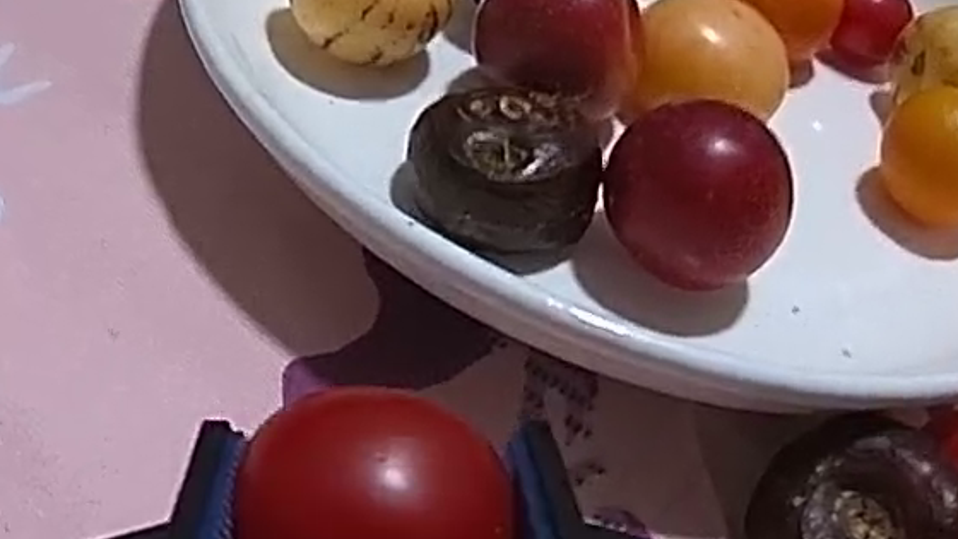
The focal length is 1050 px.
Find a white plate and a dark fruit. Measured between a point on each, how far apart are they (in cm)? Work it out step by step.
White plate: at (866, 308), depth: about 21.7 cm
Dark fruit: at (505, 170), depth: about 20.1 cm
Offset in the image plane: about 9.1 cm
Depth offset = 21.7 - 20.1 = 1.6 cm
Distance = sqrt(offset in the image plane^2 + depth offset^2) = sqrt(9.1^2 + 1.6^2) = 9.2 cm
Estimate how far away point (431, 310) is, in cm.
21.1
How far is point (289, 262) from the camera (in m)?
0.21
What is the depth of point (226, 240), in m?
0.22
